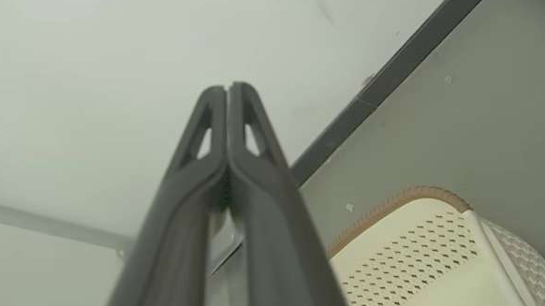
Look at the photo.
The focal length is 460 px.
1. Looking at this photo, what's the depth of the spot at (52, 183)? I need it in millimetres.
809 millimetres
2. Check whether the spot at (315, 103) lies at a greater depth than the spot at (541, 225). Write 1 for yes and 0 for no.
1
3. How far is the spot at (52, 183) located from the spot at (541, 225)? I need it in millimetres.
725 millimetres
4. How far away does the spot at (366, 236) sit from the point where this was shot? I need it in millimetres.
538 millimetres
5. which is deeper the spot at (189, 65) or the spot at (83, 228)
the spot at (83, 228)
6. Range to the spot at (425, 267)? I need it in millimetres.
582 millimetres
